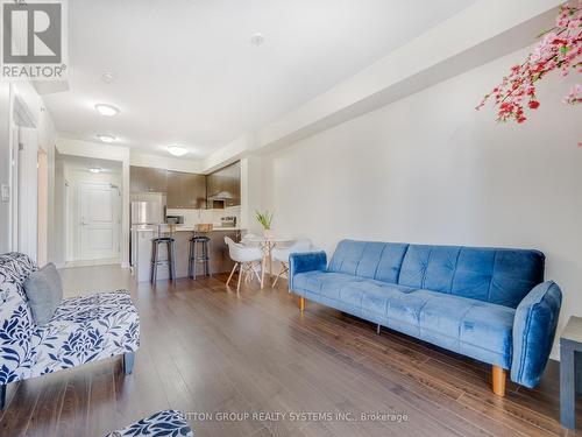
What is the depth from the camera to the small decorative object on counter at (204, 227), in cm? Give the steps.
Opposite edges: (195, 227), (213, 227)
Actual span parallel to the image plane ~ 35.4 cm
Span in pixels = 213 - 195 = 18 px
Focal length ~ 260 px
Distance = focal length * actual span / span in pixels = 260 * 35.4 / 18 = 511.3 cm
